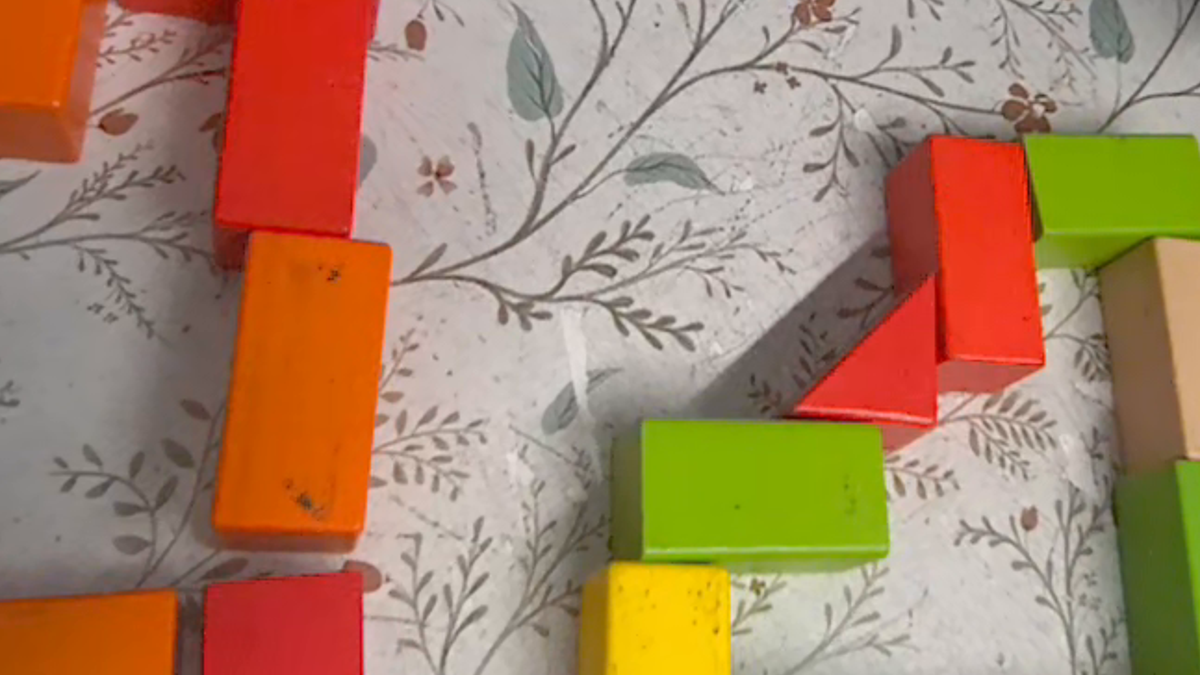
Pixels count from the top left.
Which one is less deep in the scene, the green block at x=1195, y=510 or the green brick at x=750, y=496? The green brick
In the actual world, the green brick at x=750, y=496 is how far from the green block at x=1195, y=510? Around 0.124 m
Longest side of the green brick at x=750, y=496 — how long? Around 0.064 m
